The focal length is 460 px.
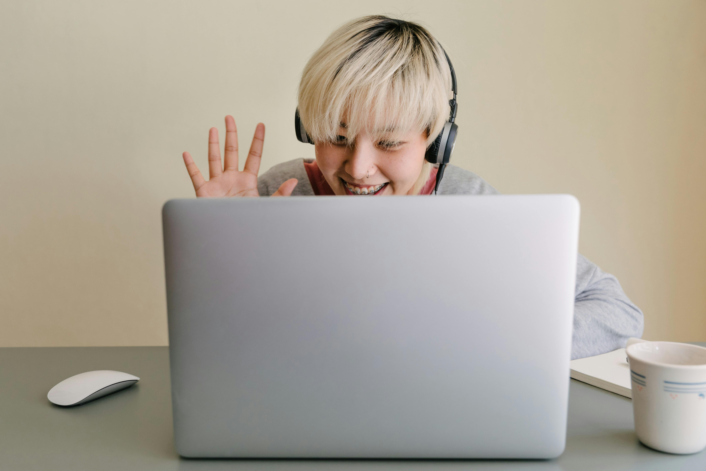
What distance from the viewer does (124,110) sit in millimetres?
1718

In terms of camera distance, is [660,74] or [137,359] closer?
[137,359]

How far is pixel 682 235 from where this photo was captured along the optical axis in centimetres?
198

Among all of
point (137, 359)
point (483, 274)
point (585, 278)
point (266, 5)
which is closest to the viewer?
point (483, 274)

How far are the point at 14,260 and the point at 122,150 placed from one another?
0.59m

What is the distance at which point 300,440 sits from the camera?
42 cm

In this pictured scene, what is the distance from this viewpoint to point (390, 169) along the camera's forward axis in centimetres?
101

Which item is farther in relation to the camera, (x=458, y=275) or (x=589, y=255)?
(x=589, y=255)

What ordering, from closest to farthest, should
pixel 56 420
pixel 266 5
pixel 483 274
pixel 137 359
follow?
1. pixel 483 274
2. pixel 56 420
3. pixel 137 359
4. pixel 266 5

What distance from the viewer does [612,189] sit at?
1.93m

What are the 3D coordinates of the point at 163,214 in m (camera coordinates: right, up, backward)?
(-0.17, 0.02, -0.41)

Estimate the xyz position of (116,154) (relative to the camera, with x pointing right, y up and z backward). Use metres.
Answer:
(-0.89, 0.30, -1.73)

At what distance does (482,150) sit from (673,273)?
3.27ft

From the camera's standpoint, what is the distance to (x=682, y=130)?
1.93m

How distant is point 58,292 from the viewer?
1772 mm

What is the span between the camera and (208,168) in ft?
4.48

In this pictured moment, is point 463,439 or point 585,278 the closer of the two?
point 463,439

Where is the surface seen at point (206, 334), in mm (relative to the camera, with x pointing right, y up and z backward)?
(-131, -89, -412)

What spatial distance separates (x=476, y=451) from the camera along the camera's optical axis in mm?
421

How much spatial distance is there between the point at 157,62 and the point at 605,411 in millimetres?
1771

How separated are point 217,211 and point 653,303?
214 centimetres

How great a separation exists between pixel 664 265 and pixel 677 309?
8.3 inches

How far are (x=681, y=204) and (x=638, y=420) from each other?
189cm
